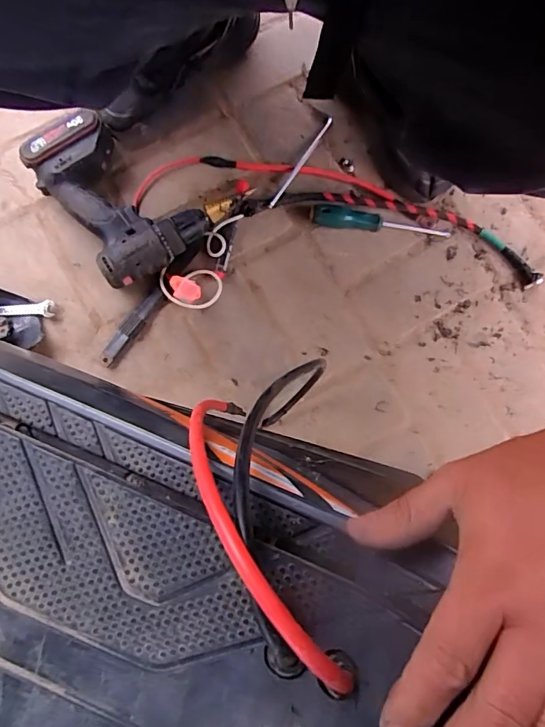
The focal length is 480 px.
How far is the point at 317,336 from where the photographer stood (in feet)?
2.14

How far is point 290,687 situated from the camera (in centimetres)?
22.9

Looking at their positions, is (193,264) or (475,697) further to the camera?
(193,264)

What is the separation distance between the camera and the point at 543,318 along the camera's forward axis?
664mm

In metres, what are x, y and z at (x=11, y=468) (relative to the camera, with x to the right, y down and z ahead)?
(-0.141, 0.057, 0.261)

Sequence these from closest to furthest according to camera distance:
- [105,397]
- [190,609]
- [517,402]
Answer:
[190,609], [105,397], [517,402]

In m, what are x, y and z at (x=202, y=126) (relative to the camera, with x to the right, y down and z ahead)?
(-0.100, -0.336, 0.688)

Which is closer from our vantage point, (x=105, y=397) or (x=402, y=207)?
(x=105, y=397)

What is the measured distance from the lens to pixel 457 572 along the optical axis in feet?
0.66

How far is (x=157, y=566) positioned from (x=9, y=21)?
359mm

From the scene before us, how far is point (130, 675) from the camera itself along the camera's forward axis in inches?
9.35

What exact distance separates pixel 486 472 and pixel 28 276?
632 mm

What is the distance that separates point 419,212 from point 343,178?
0.12 metres

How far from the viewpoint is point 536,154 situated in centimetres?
33.7

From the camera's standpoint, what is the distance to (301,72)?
0.71 meters

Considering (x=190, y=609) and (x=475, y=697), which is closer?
(x=475, y=697)

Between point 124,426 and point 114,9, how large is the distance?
1.035 ft

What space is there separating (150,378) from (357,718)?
1.590 feet

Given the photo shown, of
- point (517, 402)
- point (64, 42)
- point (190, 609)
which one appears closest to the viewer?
point (190, 609)

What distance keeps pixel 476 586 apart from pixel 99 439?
211mm

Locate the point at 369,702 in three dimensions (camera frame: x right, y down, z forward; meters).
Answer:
(0.044, 0.152, 0.217)

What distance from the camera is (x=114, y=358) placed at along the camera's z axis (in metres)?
0.64

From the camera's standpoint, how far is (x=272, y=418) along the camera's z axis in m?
0.63
